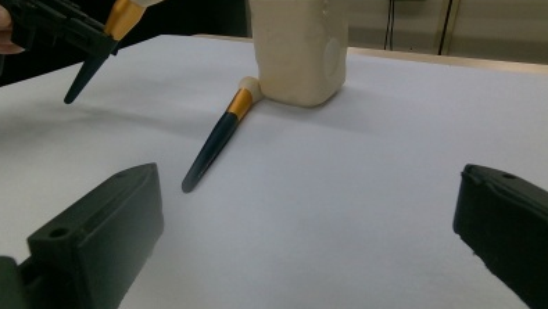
What's the depth of the surface at (257, 178) in this frame? Answer: The surface at (257, 178) sits about 9.3 in away.
Which is further off, the surface at (74, 122) or the surface at (181, 197)? Answer: the surface at (74, 122)
Does the surface at (74, 155) sit beyond the 7.8 in mark from the camera? Answer: yes
